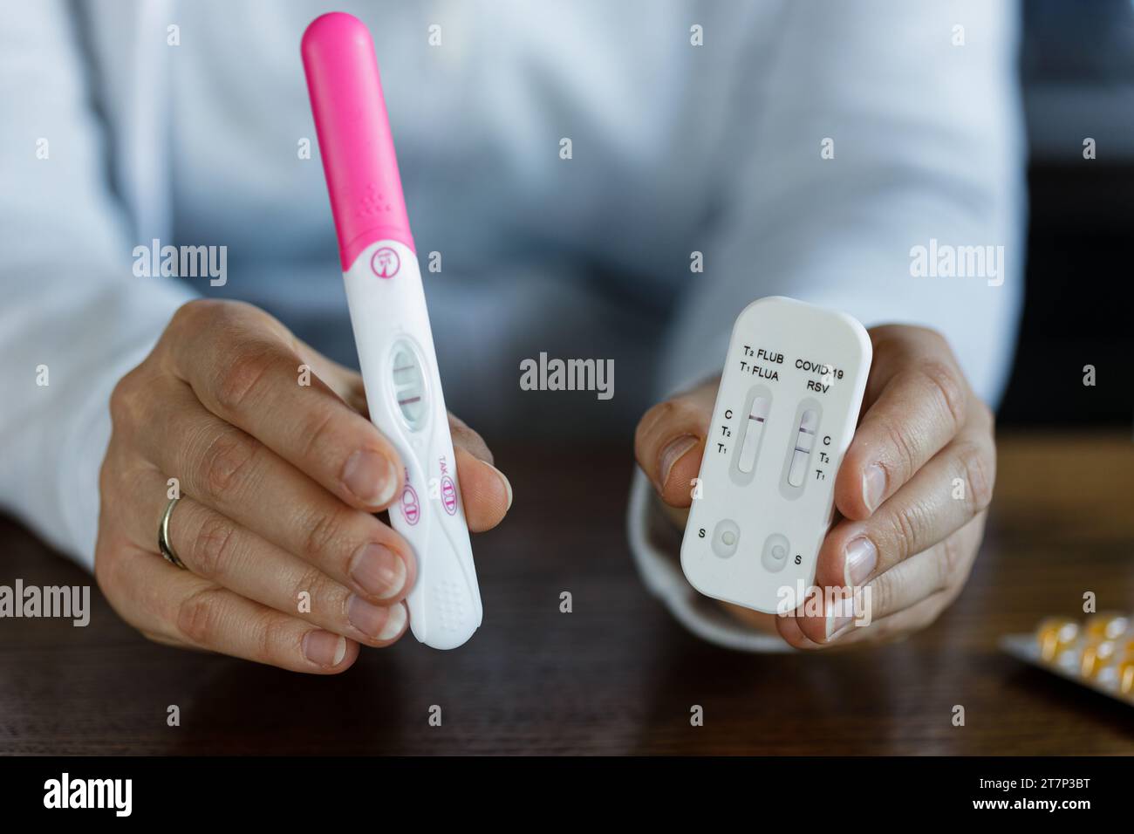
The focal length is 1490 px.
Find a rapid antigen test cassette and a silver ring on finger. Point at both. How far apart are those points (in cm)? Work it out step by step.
Rapid antigen test cassette: at (775, 453), depth: about 34.8 cm
Silver ring on finger: at (165, 536), depth: about 38.6 cm
Offset across the image: about 15.4 cm
Depth offset = 38.6 - 34.8 = 3.8 cm
Straight-line distance = sqrt(offset across the image^2 + depth offset^2) = sqrt(15.4^2 + 3.8^2) = 15.9 cm
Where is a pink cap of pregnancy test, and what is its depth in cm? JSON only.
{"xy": [352, 134], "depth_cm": 32.9}
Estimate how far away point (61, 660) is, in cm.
41.3
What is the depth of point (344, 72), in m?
0.330
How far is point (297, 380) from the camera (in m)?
0.356
